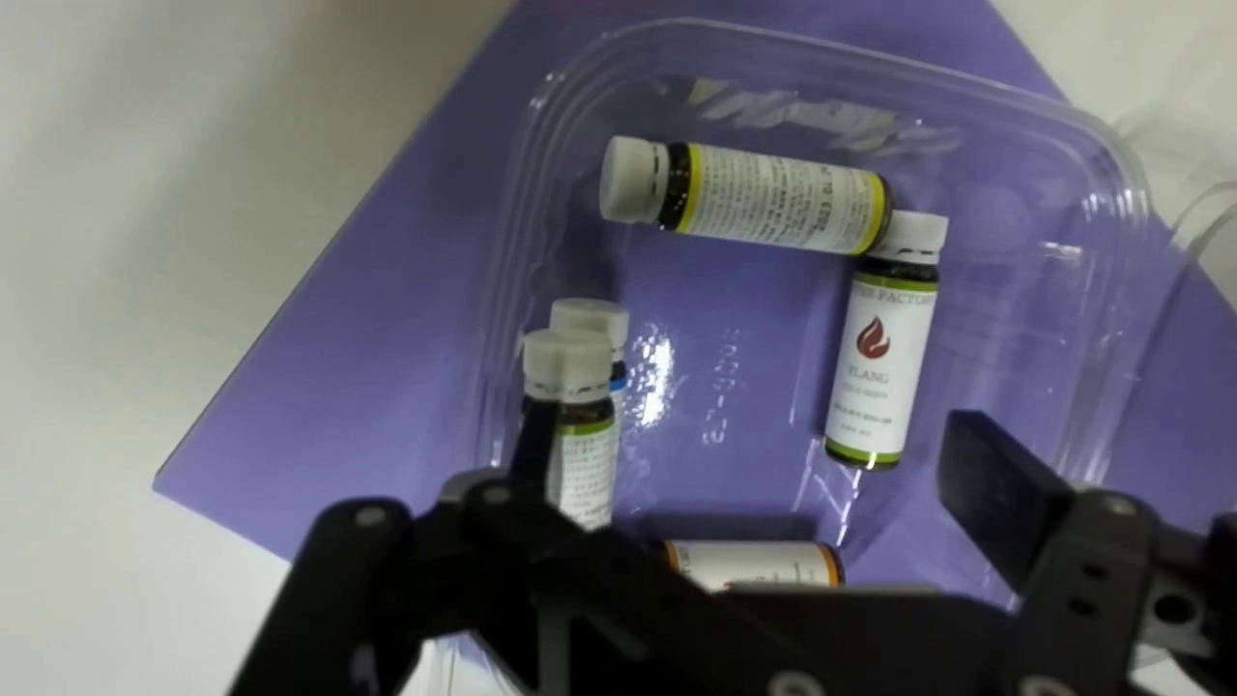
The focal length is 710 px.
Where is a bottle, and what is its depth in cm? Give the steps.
Position in the image: (715, 191)
Endpoints: (601, 175), (889, 217)
Size in pixels = √((889 − 601)² + (217 − 175)²) = 291 px
Actual size ≈ 8.4 cm
Distance = focal length × actual size / size in pixels = 710 × 8.4 / 291 = 20.5 cm
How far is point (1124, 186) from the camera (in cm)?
23.6
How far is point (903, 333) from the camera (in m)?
0.212
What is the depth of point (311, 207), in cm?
18.9
